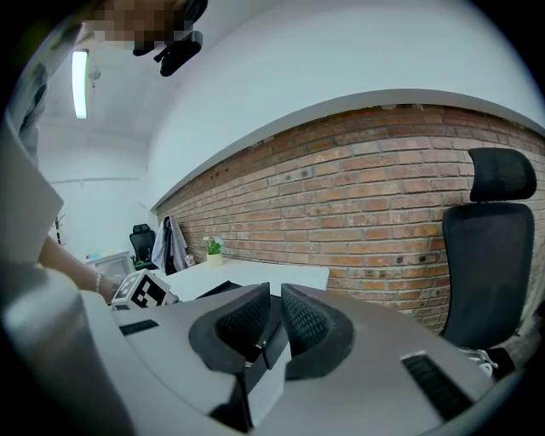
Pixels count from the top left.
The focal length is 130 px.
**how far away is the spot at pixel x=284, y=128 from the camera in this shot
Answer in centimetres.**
About 55 centimetres

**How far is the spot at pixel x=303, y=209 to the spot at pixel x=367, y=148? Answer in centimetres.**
About 41 centimetres

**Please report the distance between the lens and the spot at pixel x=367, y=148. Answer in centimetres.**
About 44 centimetres

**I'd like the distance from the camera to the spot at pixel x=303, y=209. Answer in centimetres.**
About 62 centimetres

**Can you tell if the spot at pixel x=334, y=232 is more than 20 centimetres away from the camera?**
Yes

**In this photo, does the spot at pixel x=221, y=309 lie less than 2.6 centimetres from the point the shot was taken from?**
No

